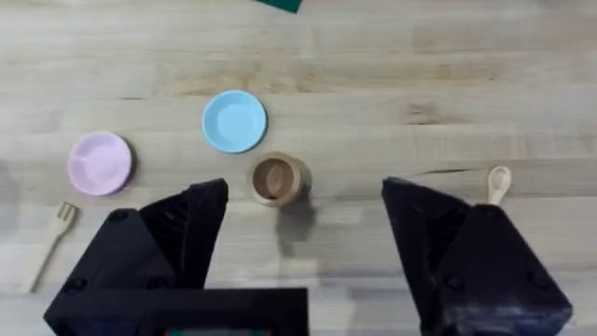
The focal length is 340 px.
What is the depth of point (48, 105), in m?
0.444
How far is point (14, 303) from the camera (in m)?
0.412
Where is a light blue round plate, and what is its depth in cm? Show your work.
Location: (235, 116)
Edges: (202, 121), (266, 121)
Span in pixels = 266 - 202 = 64 px
Real span ≈ 7.9 cm
Depth = focal length * real span / span in pixels = 340 * 7.9 / 64 = 42.0 cm
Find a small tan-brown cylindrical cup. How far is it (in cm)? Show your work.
Location: (278, 175)
Edges: (269, 205), (289, 156)
Span in pixels = sqrt((289 - 269)^2 + (205 - 156)^2) = 53 px
Real span ≈ 5.6 cm
Depth = focal length * real span / span in pixels = 340 * 5.6 / 53 = 35.9 cm
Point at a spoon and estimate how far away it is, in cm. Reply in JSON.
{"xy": [500, 174], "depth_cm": 40.2}
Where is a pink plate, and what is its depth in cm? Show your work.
Location: (100, 159)
Edges: (68, 163), (131, 163)
Span in pixels = 131 - 68 = 63 px
Real span ≈ 8.1 cm
Depth = focal length * real span / span in pixels = 340 * 8.1 / 63 = 43.7 cm
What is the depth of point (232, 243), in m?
0.409
